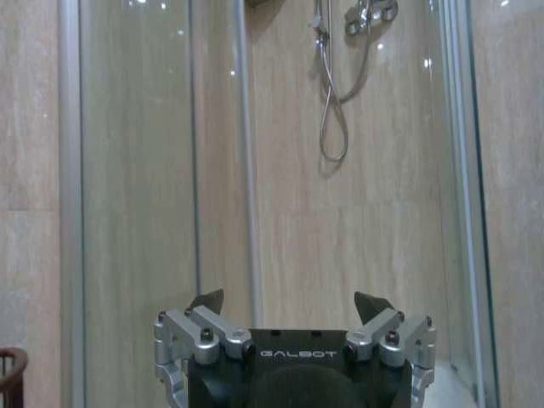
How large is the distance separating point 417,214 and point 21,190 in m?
1.204

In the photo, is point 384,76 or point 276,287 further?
point 276,287

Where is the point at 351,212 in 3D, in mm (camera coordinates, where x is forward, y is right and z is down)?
(1190, 314, 20)

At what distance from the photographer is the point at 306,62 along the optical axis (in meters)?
1.313

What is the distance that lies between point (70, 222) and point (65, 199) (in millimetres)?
43

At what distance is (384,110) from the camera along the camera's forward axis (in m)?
1.164

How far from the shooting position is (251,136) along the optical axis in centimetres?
134.8

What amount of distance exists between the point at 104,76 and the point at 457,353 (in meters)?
1.317

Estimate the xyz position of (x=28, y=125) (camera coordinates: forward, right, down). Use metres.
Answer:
(0.601, -0.549, -0.133)

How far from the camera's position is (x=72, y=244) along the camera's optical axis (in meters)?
0.635

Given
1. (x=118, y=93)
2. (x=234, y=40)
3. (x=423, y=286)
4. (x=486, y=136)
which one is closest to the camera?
(x=118, y=93)

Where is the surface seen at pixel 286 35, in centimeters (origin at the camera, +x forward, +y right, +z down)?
(136.1, 3.7, -63.3)

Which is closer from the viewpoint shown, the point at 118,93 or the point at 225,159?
the point at 118,93

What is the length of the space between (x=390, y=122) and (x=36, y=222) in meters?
1.175

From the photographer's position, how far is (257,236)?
1.338m

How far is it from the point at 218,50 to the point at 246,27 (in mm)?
193

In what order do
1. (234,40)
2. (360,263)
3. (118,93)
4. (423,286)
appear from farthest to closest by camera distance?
(234,40)
(360,263)
(423,286)
(118,93)

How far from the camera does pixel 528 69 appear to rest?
3.163 feet

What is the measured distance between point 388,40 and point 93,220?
1.185 meters

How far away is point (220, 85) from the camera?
120.3 centimetres

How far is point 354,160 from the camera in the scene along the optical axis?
1200 mm

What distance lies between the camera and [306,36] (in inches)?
51.86
